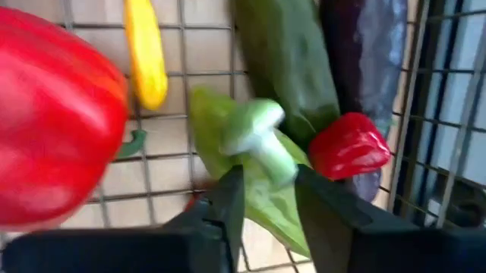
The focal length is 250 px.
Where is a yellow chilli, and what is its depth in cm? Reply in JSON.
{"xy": [142, 31], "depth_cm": 12.5}
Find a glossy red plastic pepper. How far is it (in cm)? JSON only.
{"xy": [64, 109], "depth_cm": 8.0}
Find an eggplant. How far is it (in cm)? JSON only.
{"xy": [363, 23], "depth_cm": 11.8}
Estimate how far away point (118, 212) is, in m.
0.160
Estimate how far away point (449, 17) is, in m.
0.153
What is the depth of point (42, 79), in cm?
7.8
